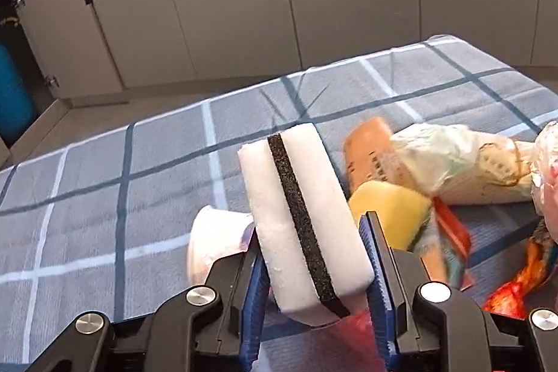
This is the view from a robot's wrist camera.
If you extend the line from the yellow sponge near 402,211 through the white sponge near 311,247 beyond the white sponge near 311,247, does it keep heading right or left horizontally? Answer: left
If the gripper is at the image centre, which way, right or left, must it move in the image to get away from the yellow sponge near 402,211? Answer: left
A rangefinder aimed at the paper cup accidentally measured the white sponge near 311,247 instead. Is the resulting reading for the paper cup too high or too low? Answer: too low
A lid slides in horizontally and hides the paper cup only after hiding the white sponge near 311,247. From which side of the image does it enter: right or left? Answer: right
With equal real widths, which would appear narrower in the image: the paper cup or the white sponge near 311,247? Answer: the paper cup
